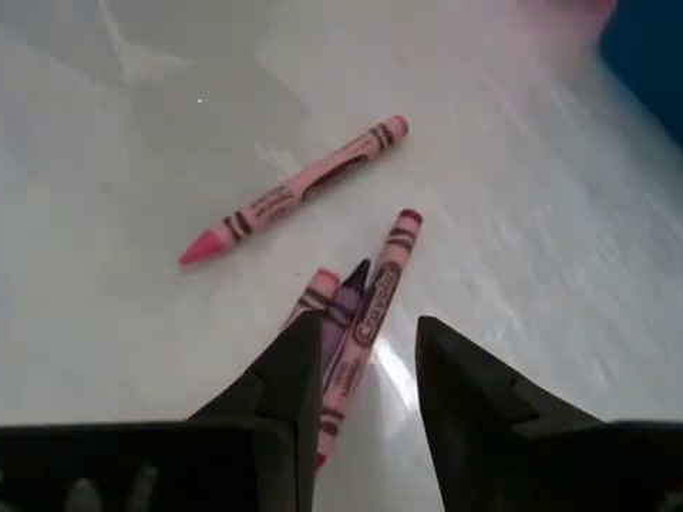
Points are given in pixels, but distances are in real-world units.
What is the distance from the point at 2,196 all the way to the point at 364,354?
0.473 feet

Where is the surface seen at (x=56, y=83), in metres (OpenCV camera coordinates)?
(-0.119, -0.072, 0.186)

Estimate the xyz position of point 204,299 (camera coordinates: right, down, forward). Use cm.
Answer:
(-4.7, 1.5, 15.7)

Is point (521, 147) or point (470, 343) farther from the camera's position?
point (521, 147)

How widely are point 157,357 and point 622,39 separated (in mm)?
216

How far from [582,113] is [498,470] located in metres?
0.176

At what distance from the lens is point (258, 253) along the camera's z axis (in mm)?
163

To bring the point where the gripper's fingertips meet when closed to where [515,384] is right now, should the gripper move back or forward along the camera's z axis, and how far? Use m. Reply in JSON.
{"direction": "back", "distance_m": 0.037}

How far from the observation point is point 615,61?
196 millimetres

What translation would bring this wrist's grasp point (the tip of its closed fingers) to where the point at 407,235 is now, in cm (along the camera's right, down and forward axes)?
(1.6, -2.6, 5.4)

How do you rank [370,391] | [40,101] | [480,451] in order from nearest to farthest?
[480,451], [370,391], [40,101]

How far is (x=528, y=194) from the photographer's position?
180 millimetres

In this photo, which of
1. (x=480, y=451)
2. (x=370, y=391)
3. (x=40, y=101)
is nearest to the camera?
(x=480, y=451)

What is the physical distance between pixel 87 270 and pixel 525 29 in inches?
8.32

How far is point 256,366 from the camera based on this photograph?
75mm

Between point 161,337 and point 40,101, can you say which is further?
point 40,101

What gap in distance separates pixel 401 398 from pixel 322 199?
76mm

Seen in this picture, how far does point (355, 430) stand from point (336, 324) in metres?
0.034

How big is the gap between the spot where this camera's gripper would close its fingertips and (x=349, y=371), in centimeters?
4.3

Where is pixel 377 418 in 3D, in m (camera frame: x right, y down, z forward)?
(0.011, 0.052, 0.147)

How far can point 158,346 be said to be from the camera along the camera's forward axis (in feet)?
0.495

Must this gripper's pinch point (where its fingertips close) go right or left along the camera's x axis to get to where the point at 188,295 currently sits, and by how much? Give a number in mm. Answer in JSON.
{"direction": "left", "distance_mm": 60}

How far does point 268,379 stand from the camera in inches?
2.76

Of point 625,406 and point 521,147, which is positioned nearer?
point 625,406

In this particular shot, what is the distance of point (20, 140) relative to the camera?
174mm

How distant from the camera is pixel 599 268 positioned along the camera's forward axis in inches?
6.72

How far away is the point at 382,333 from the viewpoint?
156 mm
